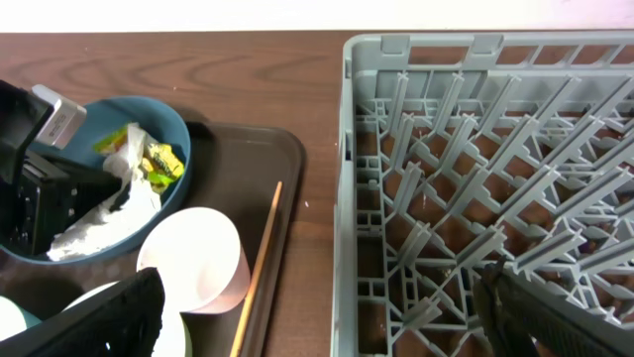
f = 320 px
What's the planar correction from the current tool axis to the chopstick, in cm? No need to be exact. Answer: 6 cm left and 16 cm down.
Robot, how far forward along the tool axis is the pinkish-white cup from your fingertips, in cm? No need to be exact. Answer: Roughly 12 cm.
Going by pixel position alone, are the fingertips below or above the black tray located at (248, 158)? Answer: Below.
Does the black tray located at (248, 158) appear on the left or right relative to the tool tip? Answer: Left.
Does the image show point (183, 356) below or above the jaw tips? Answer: Below.
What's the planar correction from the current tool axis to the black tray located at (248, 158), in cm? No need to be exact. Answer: 8 cm left and 7 cm down.
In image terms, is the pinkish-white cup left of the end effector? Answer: Yes.
